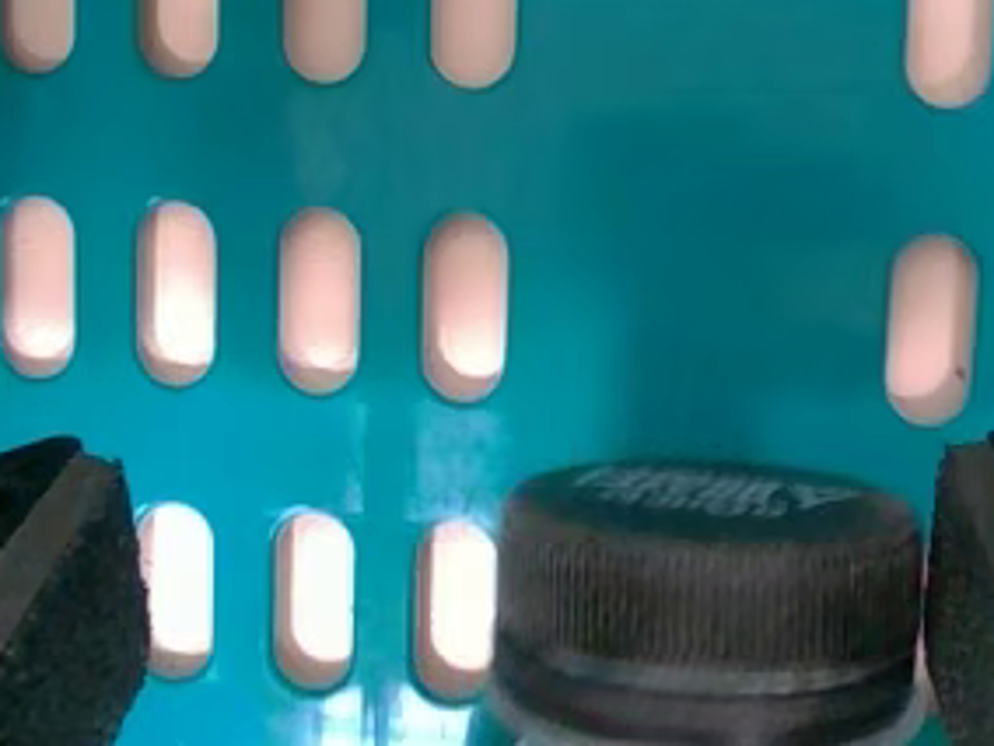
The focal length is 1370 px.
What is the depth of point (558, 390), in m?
0.164
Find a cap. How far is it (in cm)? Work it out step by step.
Pixel: (684, 604)
Edges: (497, 600), (920, 614)
Apparent span = sqrt((920 - 497)^2 + (614 - 600)^2) = 423 px
Actual span ≈ 3.7 cm
Depth = focal length * actual span / apparent span = 1370 * 3.7 / 423 = 12.0 cm
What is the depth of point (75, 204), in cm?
16.4
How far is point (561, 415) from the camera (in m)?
0.165
